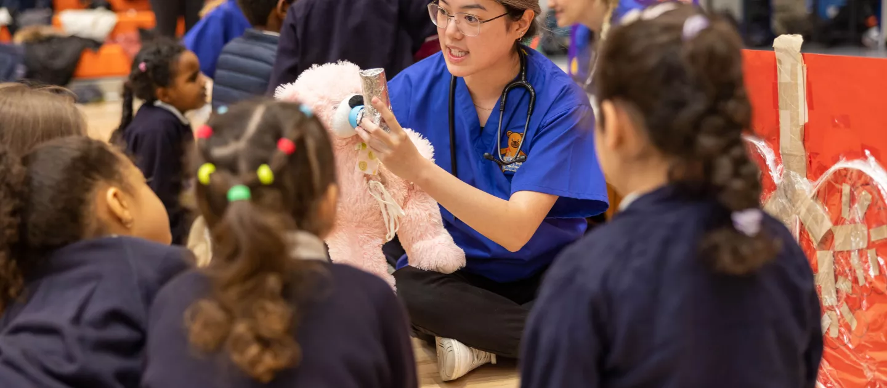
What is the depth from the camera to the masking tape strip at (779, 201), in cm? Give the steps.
Edge pixels: (792, 186), (772, 215)
True span across the view: about 7.3 cm
Span in pixels = sqrt((792 - 772)^2 + (215 - 186)^2) = 35 px
Focal length: about 830 px
Depth = focal length * true span / span in pixels = 830 * 7.3 / 35 = 173.1 cm
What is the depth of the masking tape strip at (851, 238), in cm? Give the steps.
Edge pixels: (833, 237), (867, 237)
True span across the view: about 6.4 cm
Span in pixels = 867 - 833 = 34 px
Depth = focal length * true span / span in pixels = 830 * 6.4 / 34 = 156.2 cm
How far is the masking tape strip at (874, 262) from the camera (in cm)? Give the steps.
Edge pixels: (871, 248), (876, 275)
True span across the view: about 5.0 cm
Span in pixels = sqrt((876 - 871)^2 + (275 - 248)^2) = 27 px
Depth = focal length * true span / span in pixels = 830 * 5.0 / 27 = 153.7 cm
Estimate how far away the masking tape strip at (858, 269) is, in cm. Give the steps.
Edge pixels: (853, 250), (860, 285)
True span across the view: about 6.8 cm
Span in pixels = sqrt((860 - 853)^2 + (285 - 250)^2) = 36 px
Depth = focal length * true span / span in pixels = 830 * 6.8 / 36 = 156.8 cm
